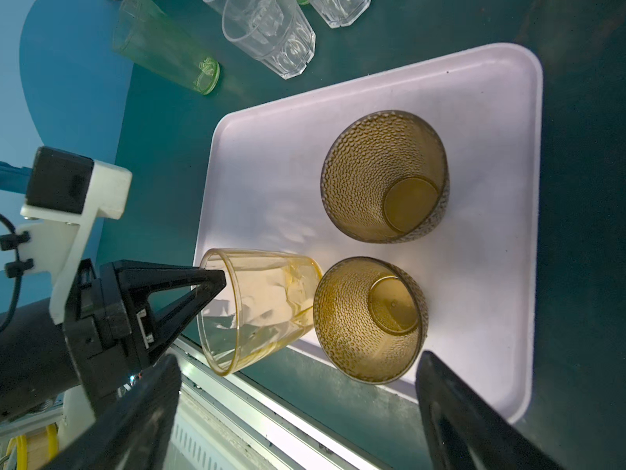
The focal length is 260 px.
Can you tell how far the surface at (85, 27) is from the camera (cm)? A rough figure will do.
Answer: 55
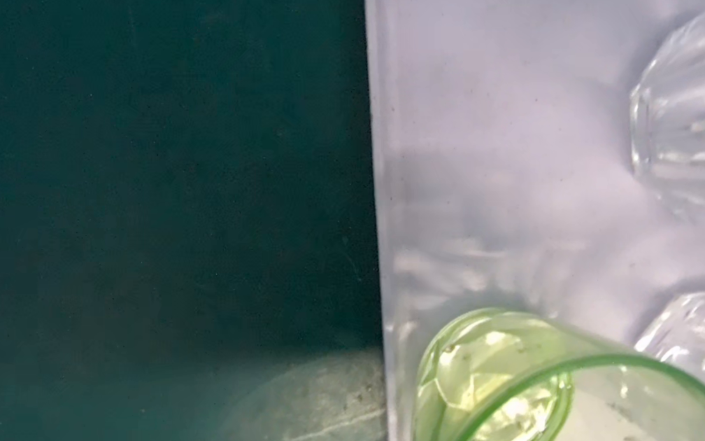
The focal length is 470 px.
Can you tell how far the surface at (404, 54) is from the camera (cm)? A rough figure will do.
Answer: 15
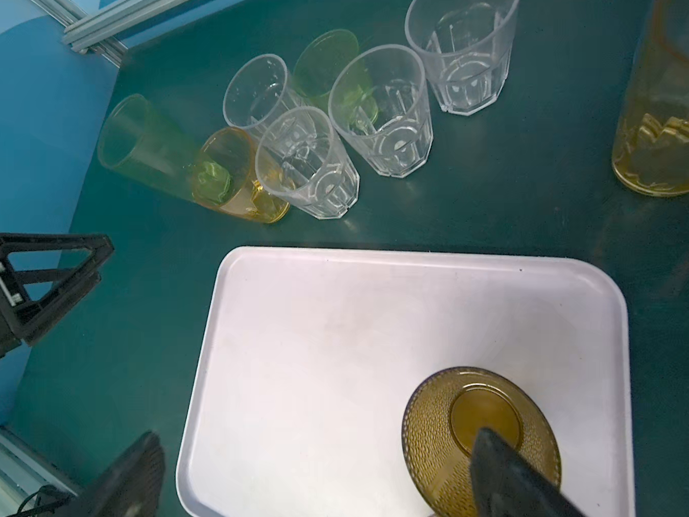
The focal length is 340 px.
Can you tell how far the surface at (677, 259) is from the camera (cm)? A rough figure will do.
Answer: 27
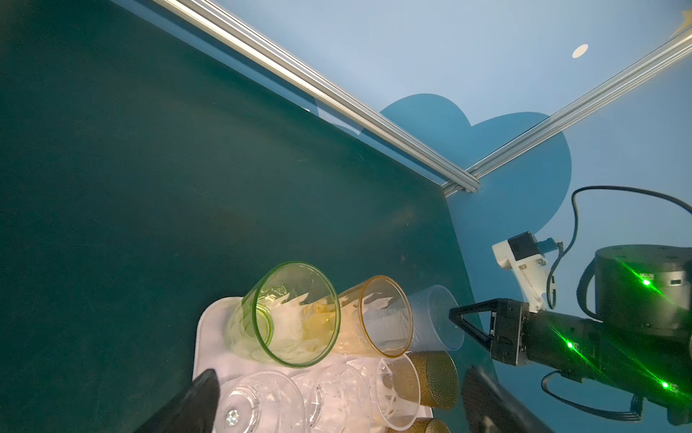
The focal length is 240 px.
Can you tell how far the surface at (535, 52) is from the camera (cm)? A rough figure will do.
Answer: 50
